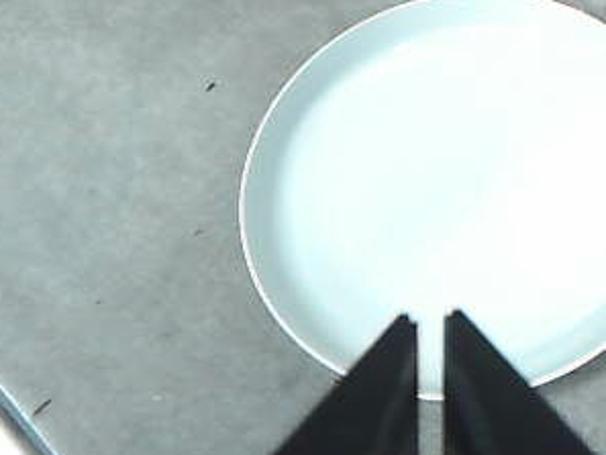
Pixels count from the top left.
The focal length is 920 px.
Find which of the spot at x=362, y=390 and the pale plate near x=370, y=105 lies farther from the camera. The pale plate near x=370, y=105.
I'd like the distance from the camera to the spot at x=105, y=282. Approximately 0.419 m.
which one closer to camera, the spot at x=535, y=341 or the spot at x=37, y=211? The spot at x=535, y=341.
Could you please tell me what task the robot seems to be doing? The gripper seems to be reaching towards the edge of a plate, perhaps to pick it up.
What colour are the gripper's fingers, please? Black.
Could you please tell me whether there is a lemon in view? No, there isn't.
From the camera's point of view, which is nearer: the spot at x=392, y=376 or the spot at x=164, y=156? The spot at x=392, y=376.
